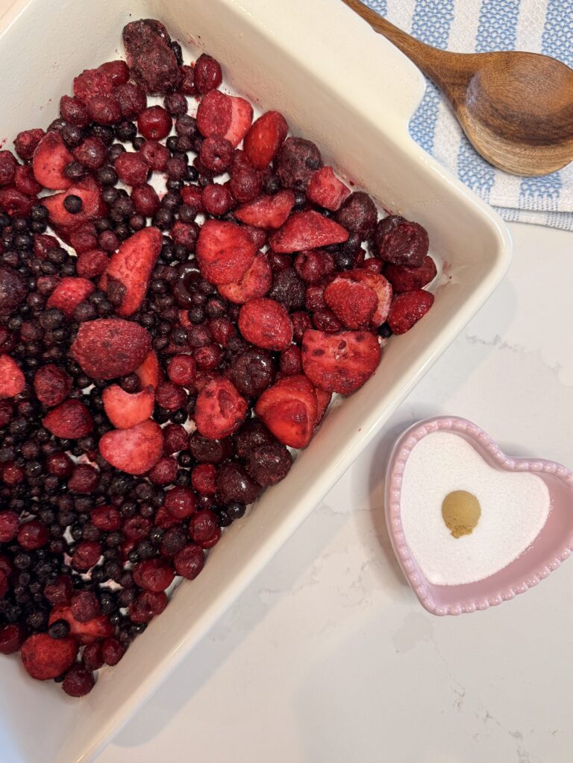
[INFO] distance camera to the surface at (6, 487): 35.6 cm
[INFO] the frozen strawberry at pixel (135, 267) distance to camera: 34.9 cm
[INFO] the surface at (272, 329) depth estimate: 34.4 cm
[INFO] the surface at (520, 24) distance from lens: 37.0 cm
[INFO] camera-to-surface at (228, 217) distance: 35.8 cm
